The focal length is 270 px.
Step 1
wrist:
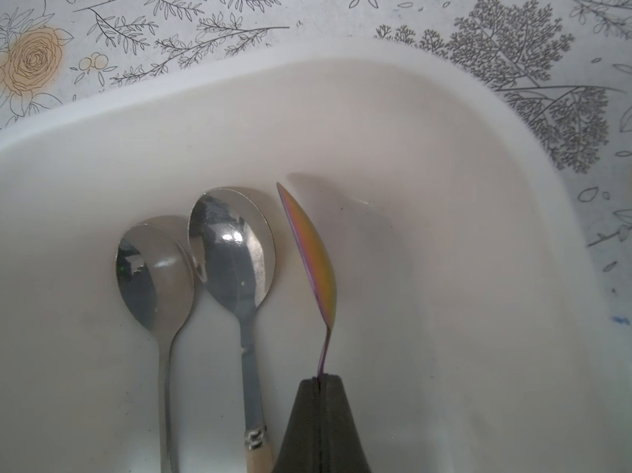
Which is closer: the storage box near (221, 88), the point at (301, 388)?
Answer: the point at (301, 388)
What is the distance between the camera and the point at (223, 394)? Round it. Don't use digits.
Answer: eleven centimetres
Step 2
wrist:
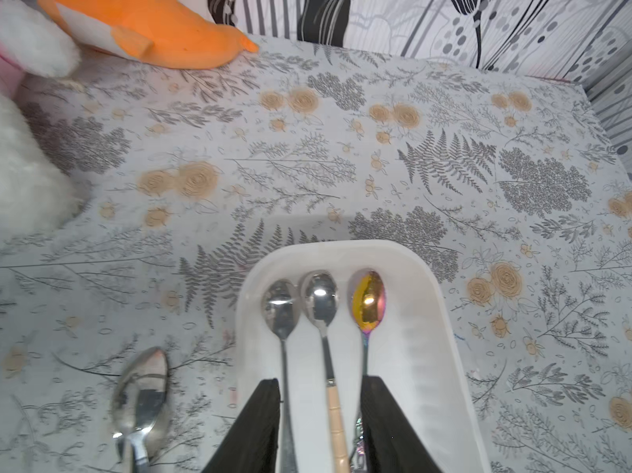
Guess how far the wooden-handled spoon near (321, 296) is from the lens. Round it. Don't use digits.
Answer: twenty-four centimetres
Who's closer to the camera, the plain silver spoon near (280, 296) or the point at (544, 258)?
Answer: the plain silver spoon near (280, 296)
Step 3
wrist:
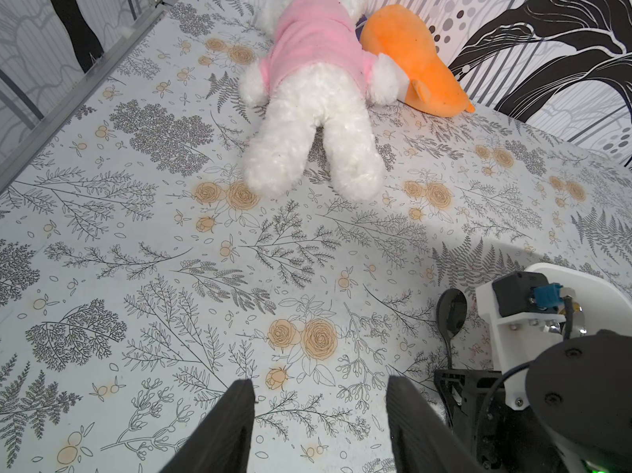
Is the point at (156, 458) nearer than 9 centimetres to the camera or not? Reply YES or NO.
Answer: NO
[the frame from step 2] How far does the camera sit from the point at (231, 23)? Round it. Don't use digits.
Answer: thirty-eight centimetres
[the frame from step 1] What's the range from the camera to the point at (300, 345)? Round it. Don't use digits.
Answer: eleven centimetres
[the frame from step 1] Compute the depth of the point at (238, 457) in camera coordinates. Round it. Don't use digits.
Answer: eleven centimetres
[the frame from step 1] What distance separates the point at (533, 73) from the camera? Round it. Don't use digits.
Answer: twelve centimetres
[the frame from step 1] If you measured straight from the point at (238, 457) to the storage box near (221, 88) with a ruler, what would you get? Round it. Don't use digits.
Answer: sixteen centimetres
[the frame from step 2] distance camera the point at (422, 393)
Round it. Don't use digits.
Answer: twenty-four centimetres
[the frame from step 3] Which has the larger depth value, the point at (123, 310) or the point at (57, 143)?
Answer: the point at (57, 143)
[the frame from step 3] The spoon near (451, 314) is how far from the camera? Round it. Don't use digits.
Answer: thirty centimetres
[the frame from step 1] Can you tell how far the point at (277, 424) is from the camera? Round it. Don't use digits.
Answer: ten centimetres
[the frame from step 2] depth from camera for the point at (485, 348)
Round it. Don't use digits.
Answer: twenty-seven centimetres
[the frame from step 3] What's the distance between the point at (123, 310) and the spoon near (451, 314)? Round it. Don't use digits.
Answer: thirty-four centimetres
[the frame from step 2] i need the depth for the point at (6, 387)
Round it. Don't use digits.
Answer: twenty centimetres
